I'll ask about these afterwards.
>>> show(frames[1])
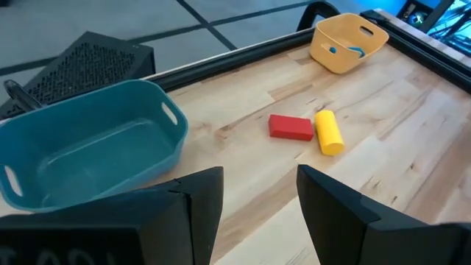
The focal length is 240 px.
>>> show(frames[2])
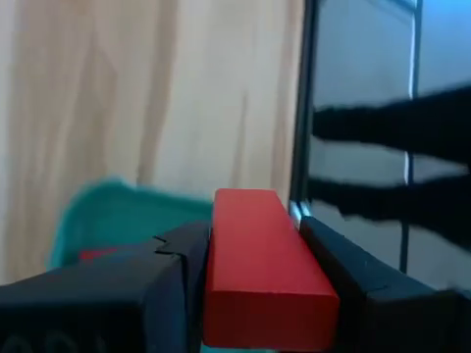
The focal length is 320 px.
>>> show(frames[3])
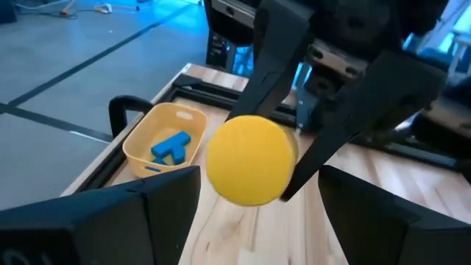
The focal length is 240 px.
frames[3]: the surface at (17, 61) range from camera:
198.5 centimeters
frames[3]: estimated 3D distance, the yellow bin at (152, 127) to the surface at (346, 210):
41.4 centimeters
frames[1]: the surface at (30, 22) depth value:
165.3 centimeters
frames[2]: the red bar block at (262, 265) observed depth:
7.8 centimeters
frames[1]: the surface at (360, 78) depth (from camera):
46.9 centimeters
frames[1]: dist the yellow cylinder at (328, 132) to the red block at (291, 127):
5.1 centimeters
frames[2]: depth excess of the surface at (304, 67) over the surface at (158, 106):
8.1 centimeters
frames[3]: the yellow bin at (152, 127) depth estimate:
44.5 centimeters
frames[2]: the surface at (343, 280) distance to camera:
7.0 centimeters
